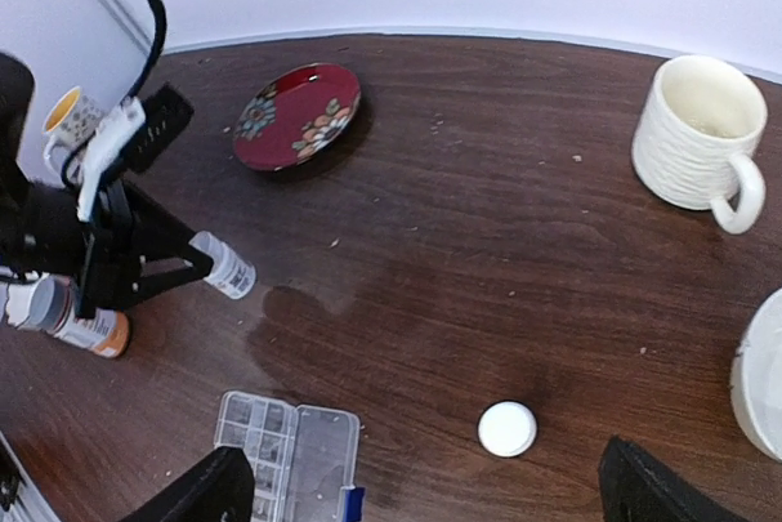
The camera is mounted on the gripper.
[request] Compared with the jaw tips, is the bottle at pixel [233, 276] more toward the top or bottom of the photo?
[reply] top
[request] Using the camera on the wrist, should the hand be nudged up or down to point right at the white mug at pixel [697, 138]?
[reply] up
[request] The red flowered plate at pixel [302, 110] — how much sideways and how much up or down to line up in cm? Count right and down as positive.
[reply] [-13.5, -3.6]
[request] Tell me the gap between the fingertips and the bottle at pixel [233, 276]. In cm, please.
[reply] 27.3
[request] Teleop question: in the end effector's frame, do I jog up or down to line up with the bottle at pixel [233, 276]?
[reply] down
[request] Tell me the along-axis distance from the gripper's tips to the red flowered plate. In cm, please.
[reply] 42.6
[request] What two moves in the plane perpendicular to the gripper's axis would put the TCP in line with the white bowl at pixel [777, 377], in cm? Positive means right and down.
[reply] [25.4, 9.3]
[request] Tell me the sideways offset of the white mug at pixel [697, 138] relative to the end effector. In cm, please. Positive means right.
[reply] 18.8
